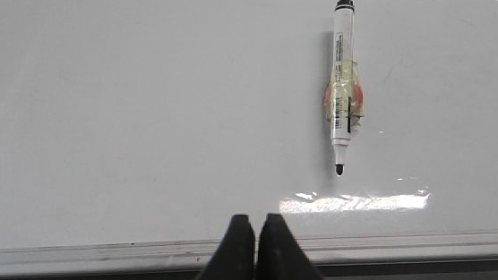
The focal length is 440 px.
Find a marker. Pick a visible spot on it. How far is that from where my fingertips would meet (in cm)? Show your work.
Where the fingertips would meet: pixel (255, 246), depth ≈ 11.6 cm
Marker: pixel (343, 97), depth ≈ 33.0 cm
Ahead = object depth - fingertip depth = 33.0 - 11.6 = 21.4 cm
Right of the fingertips ≈ 6.5 cm
Down from the fingertips ≈ -5.1 cm
Distance = √(ahead² + right² + down²) = √(21.4² + 6.5² + (-5.1)²) = 22.9 cm
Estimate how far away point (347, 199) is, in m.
0.335
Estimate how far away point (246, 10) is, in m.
0.375
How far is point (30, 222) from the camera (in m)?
0.330
